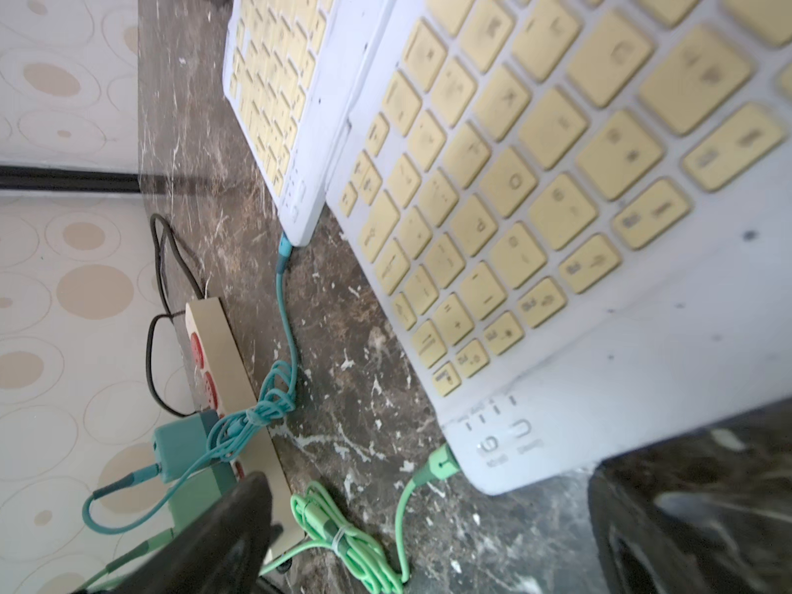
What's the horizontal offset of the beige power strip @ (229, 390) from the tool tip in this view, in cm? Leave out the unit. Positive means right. -19.7
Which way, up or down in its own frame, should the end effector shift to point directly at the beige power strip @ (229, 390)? down
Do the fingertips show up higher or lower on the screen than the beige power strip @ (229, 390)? lower
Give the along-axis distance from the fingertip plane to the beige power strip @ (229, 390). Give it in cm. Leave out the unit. 18.4
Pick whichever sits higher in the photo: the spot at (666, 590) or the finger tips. the finger tips
